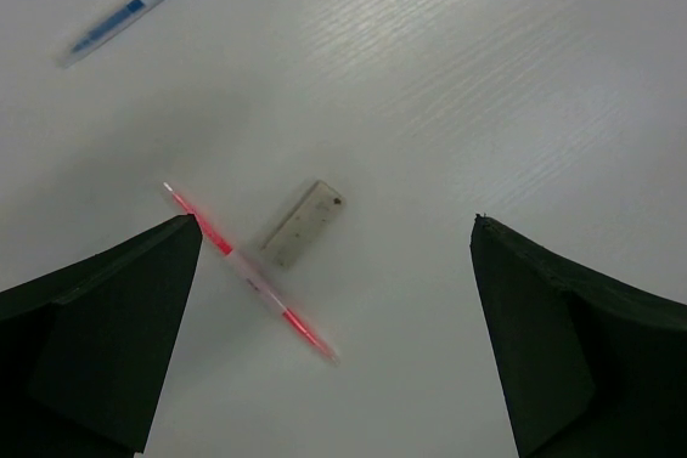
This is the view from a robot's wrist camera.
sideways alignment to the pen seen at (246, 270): Left 5.5cm
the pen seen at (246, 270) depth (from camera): 28.0cm
